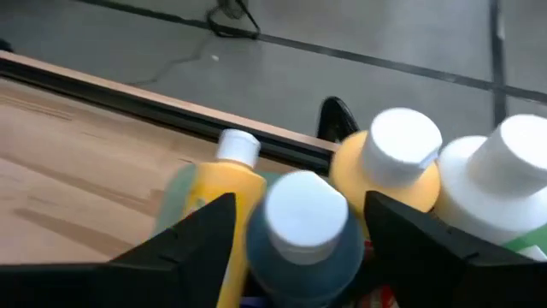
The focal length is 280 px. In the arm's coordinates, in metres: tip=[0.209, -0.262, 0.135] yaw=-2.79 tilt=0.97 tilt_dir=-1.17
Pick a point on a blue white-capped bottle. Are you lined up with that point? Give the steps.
Blue white-capped bottle: at (303, 231)
Spot straight below the gripper: (305, 200)
Gap right in the picture ≈ -0.002 m
Gap up in the picture ≈ -0.017 m
Picture right, in the arm's axes = (cos(yaw), sin(yaw)) = (cos(-2.79), sin(-2.79)) = (-0.939, -0.344)
Picture up, in the arm's axes = (-sin(yaw), cos(yaw)) = (0.344, -0.939)
Move = gap right × picture right + gap up × picture up = -0.002 × (-0.939, -0.344) + (-0.017) × (0.344, -0.939) = (-0.004, 0.017) m
Target = tip + move = (0.209, -0.262) + (-0.004, 0.017) = (0.205, -0.245) m
Distance to move = √((-0.004)² + 0.017²) = 0.017 m
Lined up (within 0.02 m)? 0.017 < 0.02, so yes
